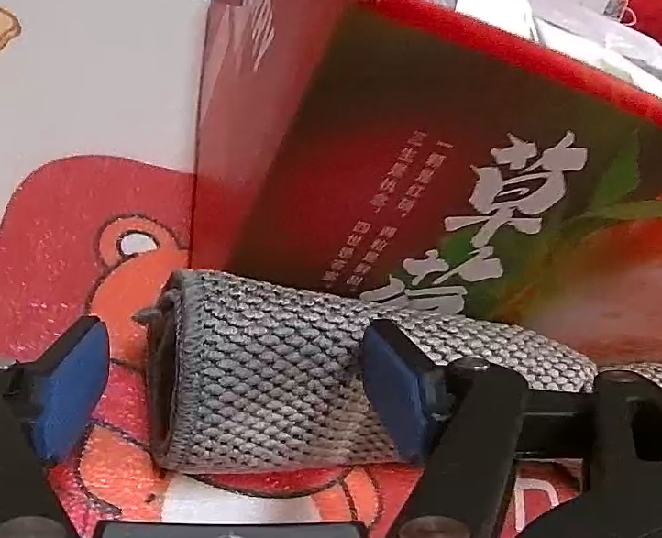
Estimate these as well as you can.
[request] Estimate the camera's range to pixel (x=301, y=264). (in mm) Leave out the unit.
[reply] 180
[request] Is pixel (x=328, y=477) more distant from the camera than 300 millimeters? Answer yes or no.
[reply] no
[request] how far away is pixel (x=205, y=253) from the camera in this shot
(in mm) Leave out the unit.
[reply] 205
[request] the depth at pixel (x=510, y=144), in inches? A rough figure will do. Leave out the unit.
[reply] 6
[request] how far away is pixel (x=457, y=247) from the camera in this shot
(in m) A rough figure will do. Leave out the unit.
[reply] 0.18
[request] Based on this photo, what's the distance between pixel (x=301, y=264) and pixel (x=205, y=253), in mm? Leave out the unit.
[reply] 39
